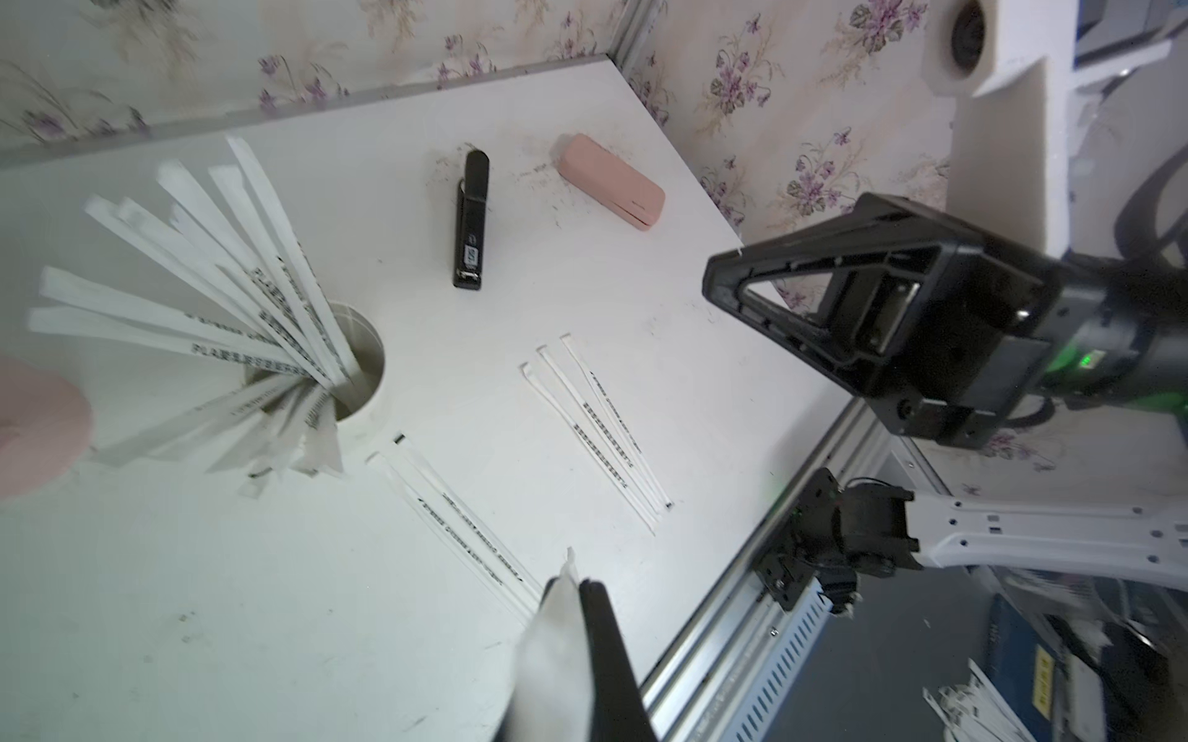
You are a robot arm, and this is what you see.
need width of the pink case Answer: approx. 7.0 cm
